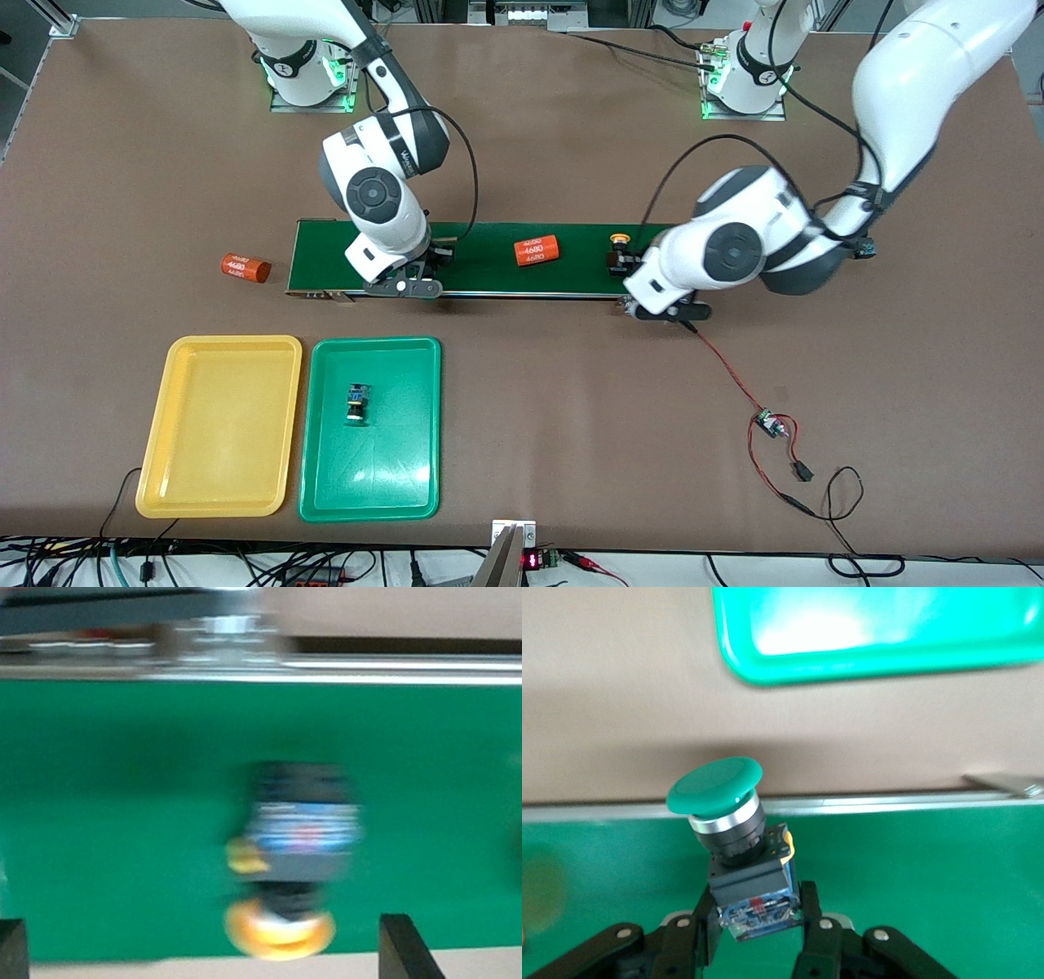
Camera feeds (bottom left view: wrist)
1. Do we move right or left to line up with the yellow-capped button seen at (x=290, y=859)?
Right, I think.
2. Depth estimate for the yellow-capped button seen at (x=290, y=859), please.
23.2 cm from the camera.
